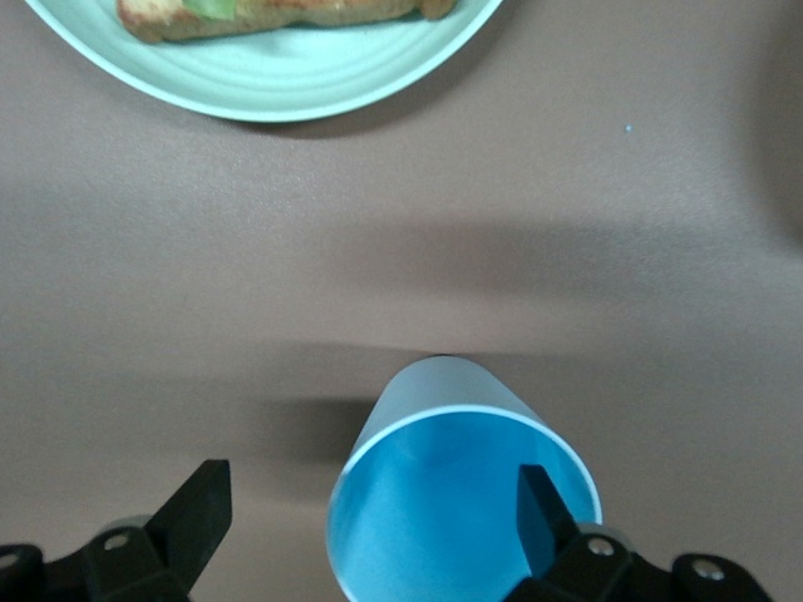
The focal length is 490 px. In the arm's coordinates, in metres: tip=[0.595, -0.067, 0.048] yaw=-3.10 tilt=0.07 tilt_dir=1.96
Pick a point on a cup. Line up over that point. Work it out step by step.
Cup: at (422, 504)
Going straight down, the gripper lands at: (377, 462)
Gap right in the picture: about 0.017 m
Gap up in the picture: about -0.025 m
Picture right, in the arm's axes = (cos(yaw), sin(yaw)) = (cos(-3.10), sin(-3.10)) = (-0.999, -0.042)
Picture up, in the arm's axes = (-sin(yaw), cos(yaw)) = (0.042, -0.999)
Move = gap right * picture right + gap up * picture up = 0.017 * (-0.999, -0.042) + (-0.025) * (0.042, -0.999) = (-0.018, 0.024) m
Target = tip + move = (0.595, -0.067) + (-0.018, 0.024) = (0.577, -0.043) m
Distance to move = sqrt((-0.018)^2 + 0.024^2) = 0.030 m
Lined up before moving (within 0.02 m)? 0.030 >= 0.02, so no
